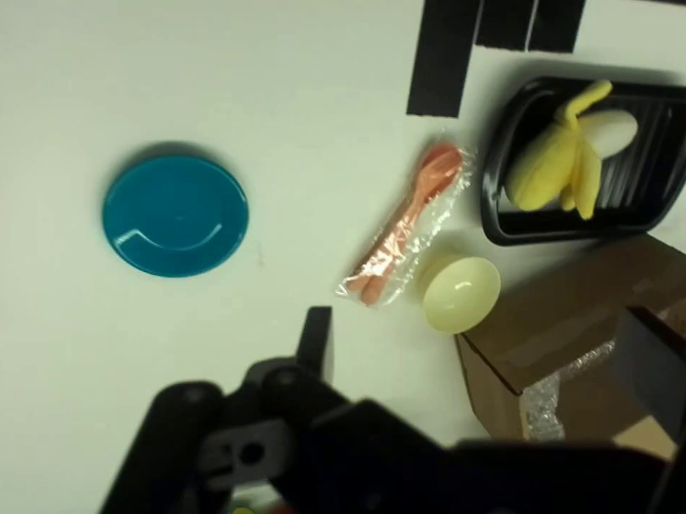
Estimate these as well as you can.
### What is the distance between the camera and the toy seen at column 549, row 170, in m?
Roughly 0.435 meters from the viewpoint.

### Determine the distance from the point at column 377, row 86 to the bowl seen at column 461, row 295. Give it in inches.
Around 8.6 inches, point to point.

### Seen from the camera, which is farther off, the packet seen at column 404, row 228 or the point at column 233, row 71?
The packet seen at column 404, row 228 lies farther out.

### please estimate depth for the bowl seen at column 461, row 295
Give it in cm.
Looks like 50.9 centimeters.

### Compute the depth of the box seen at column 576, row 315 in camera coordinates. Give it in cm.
The depth is 49.0 centimeters.

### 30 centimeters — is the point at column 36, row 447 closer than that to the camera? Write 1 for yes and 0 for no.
0

